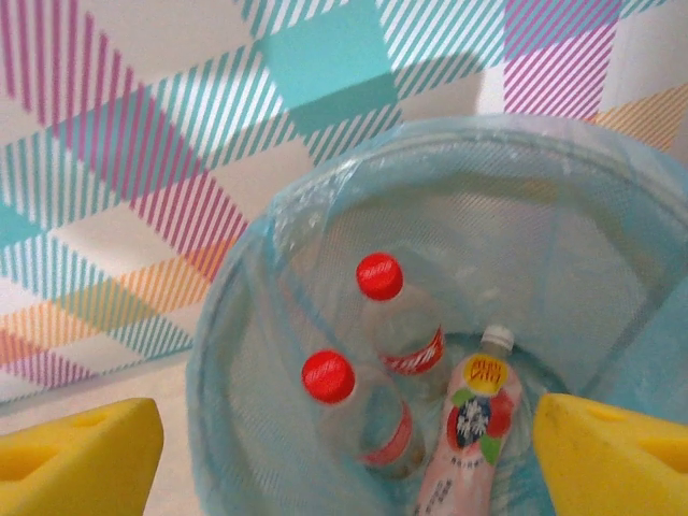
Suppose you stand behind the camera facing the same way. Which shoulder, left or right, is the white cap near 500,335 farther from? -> left
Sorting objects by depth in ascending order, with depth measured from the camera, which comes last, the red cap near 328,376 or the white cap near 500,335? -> the white cap
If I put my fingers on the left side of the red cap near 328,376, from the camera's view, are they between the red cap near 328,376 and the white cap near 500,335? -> no
